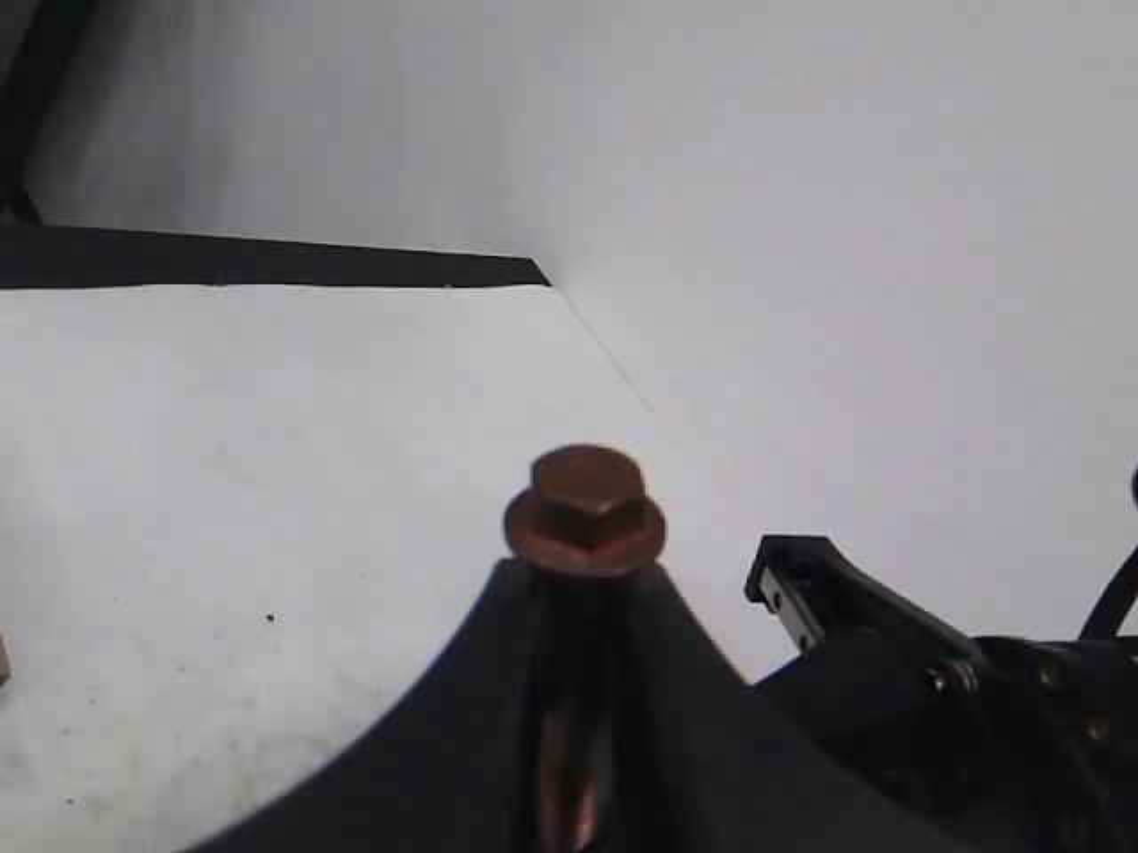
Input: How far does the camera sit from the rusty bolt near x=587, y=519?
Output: Its depth is about 101 mm.
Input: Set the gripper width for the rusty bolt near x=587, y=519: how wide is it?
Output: Probably around 19 mm.
